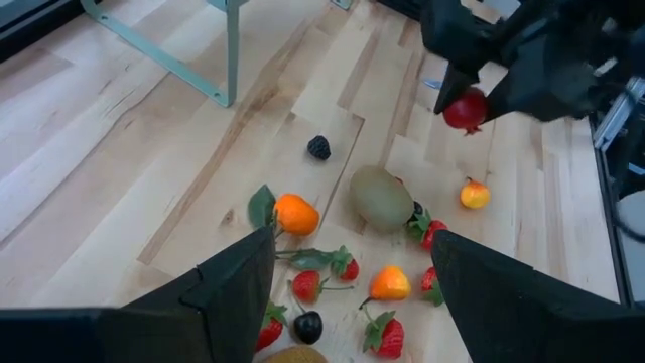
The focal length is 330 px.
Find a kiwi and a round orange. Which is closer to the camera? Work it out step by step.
Kiwi: at (379, 196), depth ≈ 31.5 cm
Round orange: at (298, 217), depth ≈ 28.6 cm
Comparison: 28.6 < 31.5
Closer to the camera: round orange
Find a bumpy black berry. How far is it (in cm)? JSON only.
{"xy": [318, 145], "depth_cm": 35.7}
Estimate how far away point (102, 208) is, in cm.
28.0
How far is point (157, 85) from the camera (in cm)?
35.9
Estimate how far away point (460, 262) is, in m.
0.09
